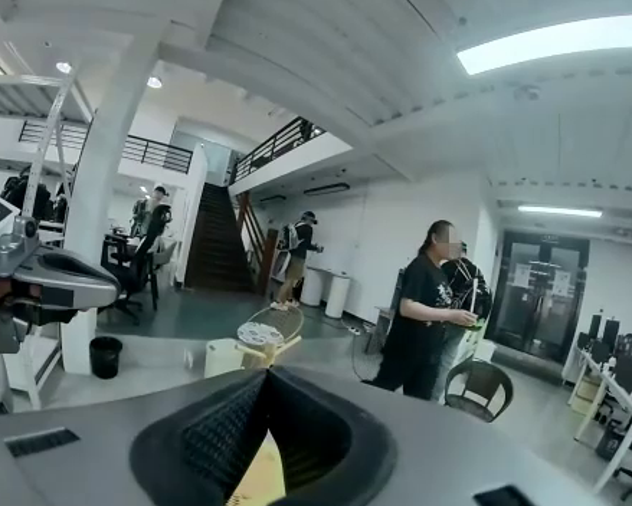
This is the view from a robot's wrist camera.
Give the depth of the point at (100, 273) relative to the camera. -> About 15.8 cm.
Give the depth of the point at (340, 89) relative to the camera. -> About 192.7 cm.
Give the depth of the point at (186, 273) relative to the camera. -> About 319.4 cm.
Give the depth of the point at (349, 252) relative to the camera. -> About 411.8 cm.
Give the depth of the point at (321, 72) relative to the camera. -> About 172.1 cm.
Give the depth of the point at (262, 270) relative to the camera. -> About 390.0 cm.
